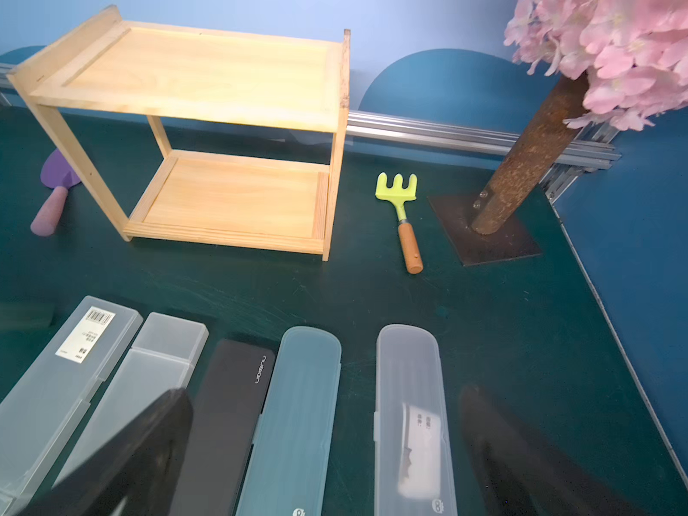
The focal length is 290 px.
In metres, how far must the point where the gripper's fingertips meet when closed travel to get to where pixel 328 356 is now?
0.273

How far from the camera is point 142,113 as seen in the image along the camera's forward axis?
25.6 cm

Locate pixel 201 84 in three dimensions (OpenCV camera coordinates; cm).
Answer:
(-14.8, -16.7, 27.8)

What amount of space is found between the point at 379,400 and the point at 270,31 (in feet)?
1.774

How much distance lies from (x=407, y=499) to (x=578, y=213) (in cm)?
54.8

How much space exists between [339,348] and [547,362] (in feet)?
0.929

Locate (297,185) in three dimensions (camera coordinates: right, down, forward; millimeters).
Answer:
(-85, -122, 506)

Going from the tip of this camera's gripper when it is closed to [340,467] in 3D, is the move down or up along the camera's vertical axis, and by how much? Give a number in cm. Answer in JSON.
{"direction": "down", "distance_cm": 15.7}

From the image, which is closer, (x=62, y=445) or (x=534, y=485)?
(x=534, y=485)

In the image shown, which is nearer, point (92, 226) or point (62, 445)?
point (62, 445)

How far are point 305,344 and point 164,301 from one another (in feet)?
0.663

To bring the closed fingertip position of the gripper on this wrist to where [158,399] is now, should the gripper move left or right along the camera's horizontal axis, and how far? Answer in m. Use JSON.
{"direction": "left", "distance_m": 0.045}

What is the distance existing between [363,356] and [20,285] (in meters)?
0.472

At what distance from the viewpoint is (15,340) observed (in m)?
0.321

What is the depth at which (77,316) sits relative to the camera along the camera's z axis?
1.077 ft

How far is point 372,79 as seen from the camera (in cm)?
50.0

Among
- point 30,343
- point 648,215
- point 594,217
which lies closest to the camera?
point 30,343

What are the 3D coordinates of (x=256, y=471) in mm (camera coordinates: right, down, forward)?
(-87, 195, 285)

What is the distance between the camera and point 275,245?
0.427m

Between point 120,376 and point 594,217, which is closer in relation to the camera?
point 120,376

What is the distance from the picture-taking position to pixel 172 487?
80mm

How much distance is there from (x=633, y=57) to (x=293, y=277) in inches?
15.32

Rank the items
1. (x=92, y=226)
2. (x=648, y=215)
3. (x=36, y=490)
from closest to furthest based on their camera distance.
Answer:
(x=36, y=490)
(x=92, y=226)
(x=648, y=215)

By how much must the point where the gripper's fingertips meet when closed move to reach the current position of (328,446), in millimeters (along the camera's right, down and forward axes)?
(-10, 136, 212)

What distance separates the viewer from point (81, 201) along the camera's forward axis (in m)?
0.447

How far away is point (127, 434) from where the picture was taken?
2.64 inches

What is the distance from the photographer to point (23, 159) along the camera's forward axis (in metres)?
0.477
